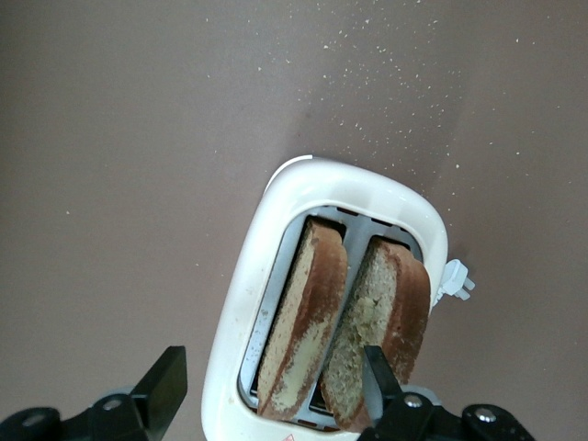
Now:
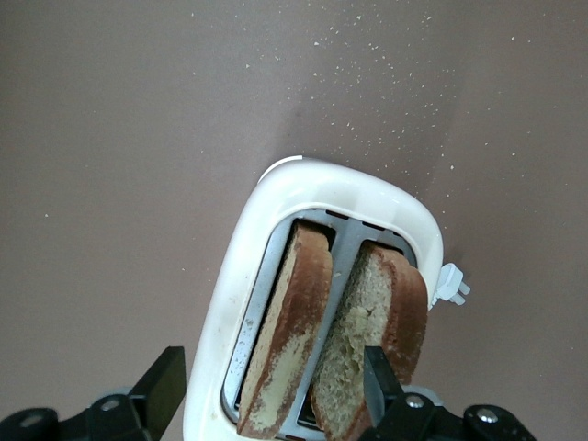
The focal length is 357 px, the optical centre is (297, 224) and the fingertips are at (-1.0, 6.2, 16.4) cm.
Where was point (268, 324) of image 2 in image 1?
[286, 314]
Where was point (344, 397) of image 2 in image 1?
[352, 381]
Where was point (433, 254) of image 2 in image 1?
[437, 248]
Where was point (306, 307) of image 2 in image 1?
[324, 297]
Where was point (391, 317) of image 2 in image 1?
[396, 306]
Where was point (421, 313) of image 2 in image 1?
[423, 302]
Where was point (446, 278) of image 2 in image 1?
[451, 274]
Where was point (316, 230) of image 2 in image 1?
[328, 226]
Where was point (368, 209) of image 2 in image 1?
[377, 206]
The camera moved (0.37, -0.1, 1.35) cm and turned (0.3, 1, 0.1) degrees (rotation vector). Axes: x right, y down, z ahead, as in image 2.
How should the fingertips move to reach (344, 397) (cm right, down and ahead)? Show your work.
In image 1: (352, 381)
Lens distortion: small
Without the rotation = (352, 381) rotated by (-0.3, -1, -0.1) degrees = (346, 383)
Shift in y = 383 - 397 = -14 px
Pixels from centre = 383 - 224 = 159 px
Depth = (focal length · move down - pixels from centre · move ahead) / shift = (357 · (-0.1) - 159 · 1.35) / (-14) = (-35.7 - 214.65) / (-14) = -250.35 / (-14) = 17.9 cm
Right of the camera = (x - centre x) · depth / focal length = (344 - 297) · 17.9 / 357 = 2.4 cm
Down from the camera = (y - centre y) · depth / focal length = (397 - 224) · 17.9 / 357 = 8.7 cm
From the fingertips = (right, down, depth) - fingertips = (2.4, 8.7, 17.9) - (-1.0, 6.2, 16.4) = (3.4, 2.5, 1.5) cm
Between the fingers? no
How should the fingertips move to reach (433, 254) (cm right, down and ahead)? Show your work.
In image 1: (437, 248)
Lens distortion: small
Without the rotation = (437, 248) rotated by (-0.3, -1, -0.1) degrees = (430, 249)
Shift in y = 249 - 254 = -5 px, too small to triangulate
Estimated depth ≈ 20.3 cm
Right of the camera = (x - centre x) · depth / focal length = (433 - 297) · 20.3 / 357 = 7.7 cm
Down from the camera = (y - centre y) · depth / focal length = (254 - 224) · 20.3 / 357 = 1.7 cm
From the fingertips = (right, down, depth) - fingertips = (7.7, 1.7, 20.3) - (-1.0, 6.2, 16.4) = (8.7, -4.5, 3.9) cm
Between the fingers? no
